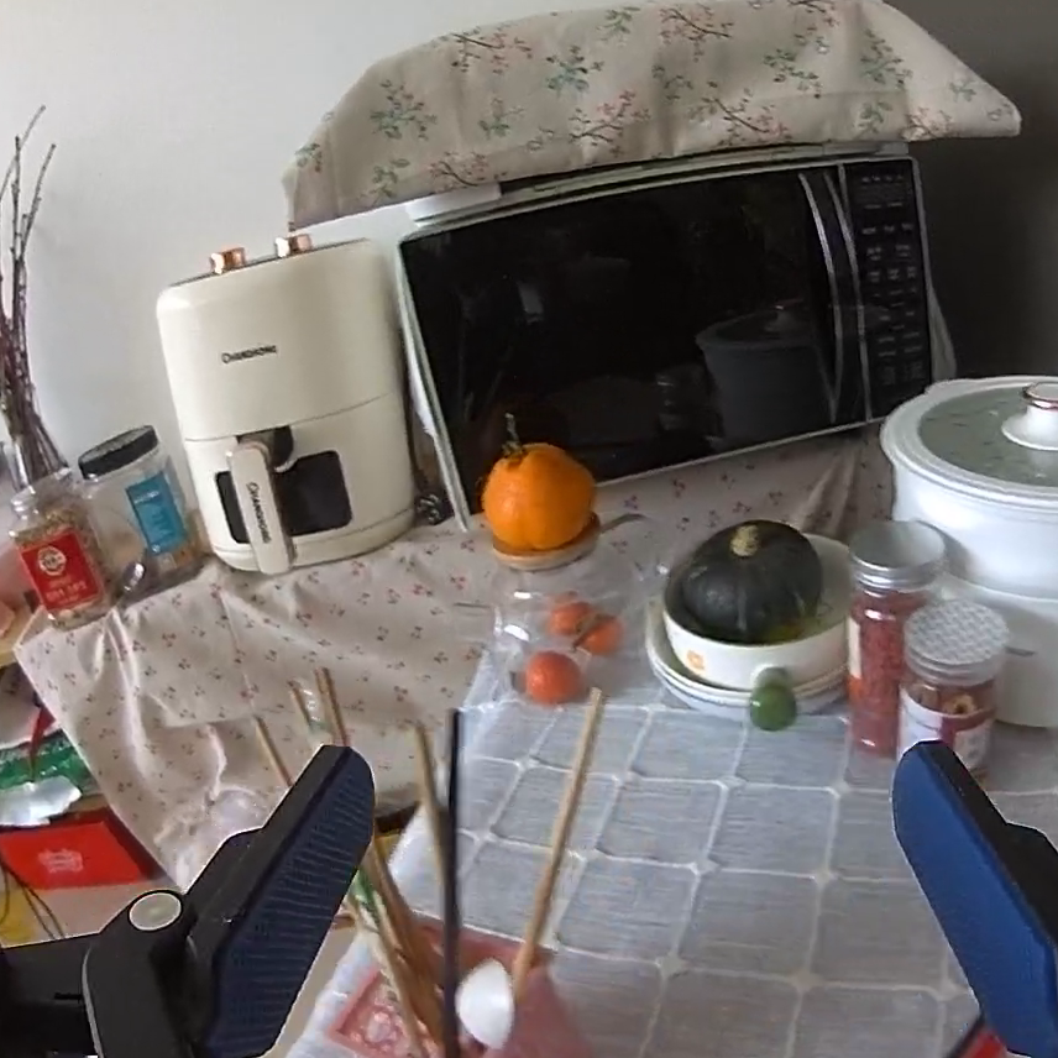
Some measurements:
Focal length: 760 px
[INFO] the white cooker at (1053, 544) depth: 370 mm
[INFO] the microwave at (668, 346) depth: 603 mm
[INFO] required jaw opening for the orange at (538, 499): 74 mm
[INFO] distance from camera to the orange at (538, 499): 500 mm
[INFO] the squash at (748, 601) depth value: 498 mm
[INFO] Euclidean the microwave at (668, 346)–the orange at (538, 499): 189 mm
